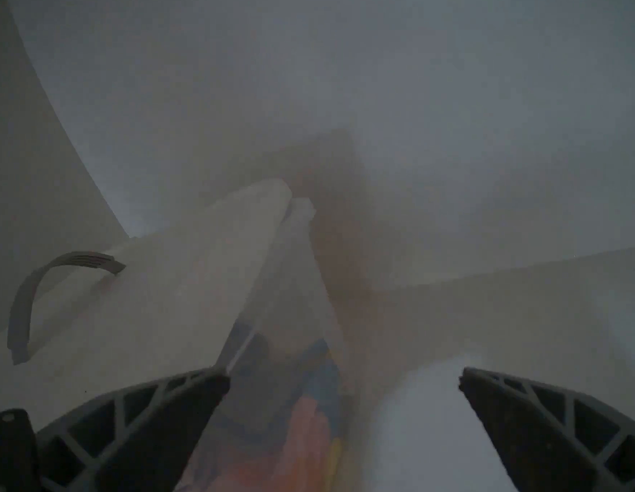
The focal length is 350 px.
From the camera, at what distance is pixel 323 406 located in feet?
1.041

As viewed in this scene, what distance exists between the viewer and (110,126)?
0.581 meters

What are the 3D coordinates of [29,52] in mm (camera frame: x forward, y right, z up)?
(558, -526, 356)

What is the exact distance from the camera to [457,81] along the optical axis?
40.0 centimetres

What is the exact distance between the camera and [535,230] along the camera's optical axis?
0.448m

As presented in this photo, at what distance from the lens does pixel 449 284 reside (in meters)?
0.517

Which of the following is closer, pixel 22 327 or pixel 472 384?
pixel 472 384

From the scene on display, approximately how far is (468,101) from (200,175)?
40.8 cm

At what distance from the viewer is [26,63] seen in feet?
1.835

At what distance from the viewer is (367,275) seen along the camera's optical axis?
0.567 m

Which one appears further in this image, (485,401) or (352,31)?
(352,31)

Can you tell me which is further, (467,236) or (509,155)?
(467,236)

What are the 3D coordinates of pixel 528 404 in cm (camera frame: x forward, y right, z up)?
(7.0, 4.8, -3.6)

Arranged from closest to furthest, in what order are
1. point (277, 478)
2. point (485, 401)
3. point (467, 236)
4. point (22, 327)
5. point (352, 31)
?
point (485, 401)
point (22, 327)
point (277, 478)
point (352, 31)
point (467, 236)

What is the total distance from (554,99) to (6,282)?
2.587 ft

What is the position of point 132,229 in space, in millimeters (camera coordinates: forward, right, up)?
(680, -357, 35)

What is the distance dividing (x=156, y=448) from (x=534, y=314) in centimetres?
43.6

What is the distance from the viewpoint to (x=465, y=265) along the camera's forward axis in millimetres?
505

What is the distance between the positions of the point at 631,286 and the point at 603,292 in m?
0.036

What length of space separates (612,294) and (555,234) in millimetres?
113

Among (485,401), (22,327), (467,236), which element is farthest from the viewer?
(467,236)

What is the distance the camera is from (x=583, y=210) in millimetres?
414

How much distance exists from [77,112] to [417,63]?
568 millimetres
